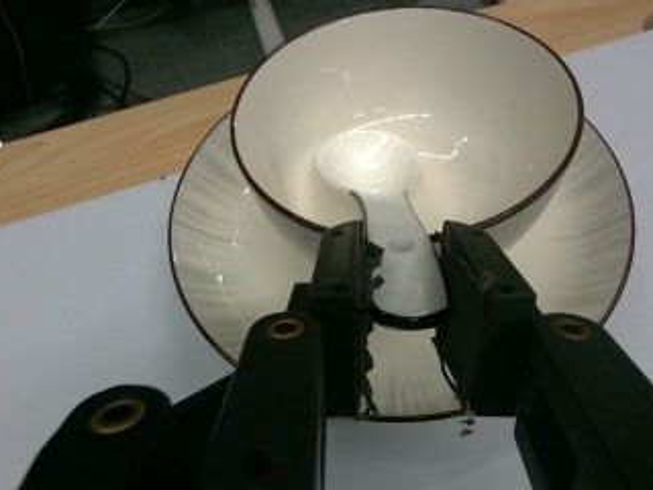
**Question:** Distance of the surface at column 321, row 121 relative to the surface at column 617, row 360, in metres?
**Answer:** 0.15

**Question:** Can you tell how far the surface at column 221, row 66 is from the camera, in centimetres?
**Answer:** 140

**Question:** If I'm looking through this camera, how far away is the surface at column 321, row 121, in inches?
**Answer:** 7

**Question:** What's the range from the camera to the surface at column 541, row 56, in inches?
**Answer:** 6

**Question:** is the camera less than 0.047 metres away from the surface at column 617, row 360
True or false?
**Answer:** false

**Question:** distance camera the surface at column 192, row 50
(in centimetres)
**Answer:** 146

